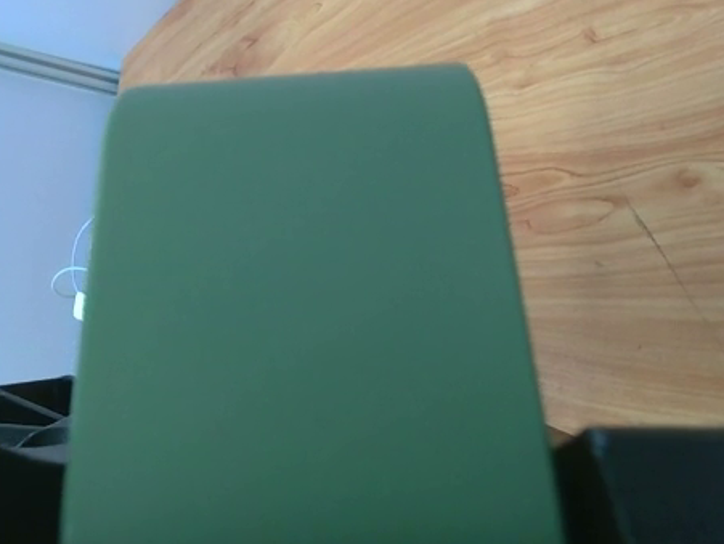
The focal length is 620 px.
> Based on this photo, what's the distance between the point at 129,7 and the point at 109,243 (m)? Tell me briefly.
Looks like 0.850 m.
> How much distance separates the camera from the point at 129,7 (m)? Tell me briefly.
0.769 m or so.
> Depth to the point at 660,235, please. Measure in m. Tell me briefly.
Approximately 0.255 m.
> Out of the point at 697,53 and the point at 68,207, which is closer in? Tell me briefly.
The point at 697,53, by the look of it.
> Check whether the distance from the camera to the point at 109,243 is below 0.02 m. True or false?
False.
